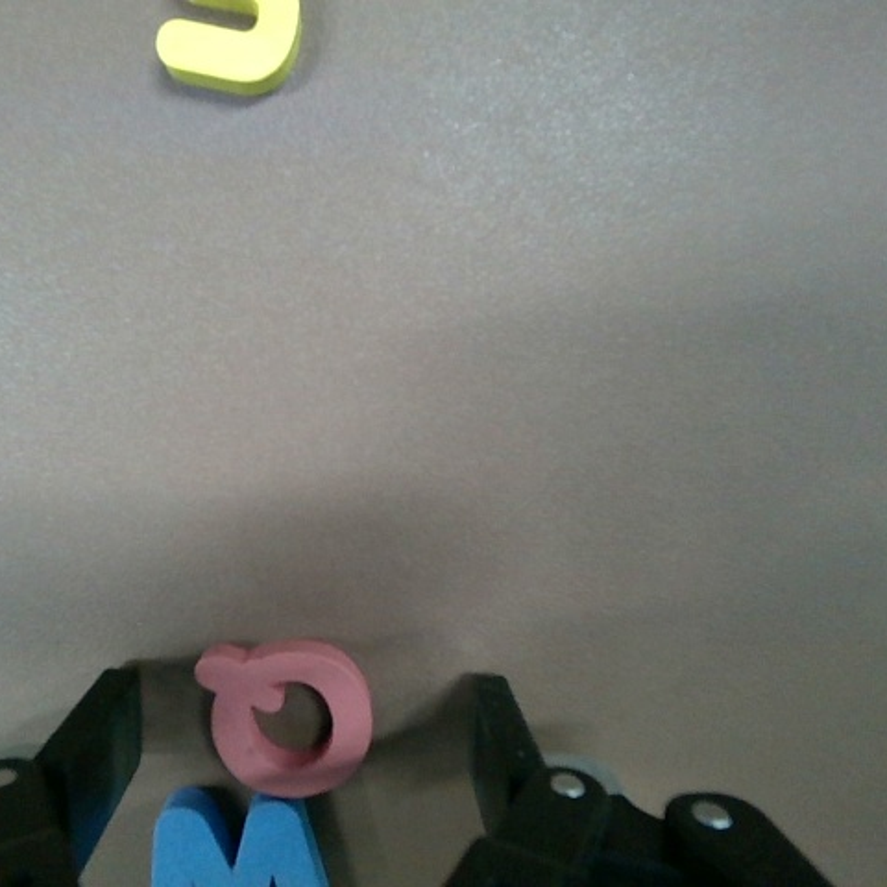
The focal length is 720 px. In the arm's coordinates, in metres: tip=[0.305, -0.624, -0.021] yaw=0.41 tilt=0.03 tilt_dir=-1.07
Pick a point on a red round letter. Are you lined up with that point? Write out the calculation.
Red round letter: pixel (289, 717)
Where the gripper would land: (304, 722)
Gap right in the image ~ -0.003 m
Gap up in the image ~ 0.007 m
Image right, in the arm's axes = (cos(yaw), sin(yaw)) = (cos(0.41), sin(0.41)) = (0.917, 0.399)
Image up, in the arm's axes = (-sin(yaw), cos(yaw)) = (-0.399, 0.917)
Move = gap right * image right + gap up * image up = -0.003 * (0.917, 0.399) + 0.007 * (-0.399, 0.917) = (-0.006, 0.005) m
Target = tip + move = (0.305, -0.624) + (-0.006, 0.005) = (0.299, -0.619) m
Length of the move = sqrt((-0.006)**2 + 0.005**2) = 0.008 m
Lined up (within 0.02 m)? 0.008 < 0.02, so yes
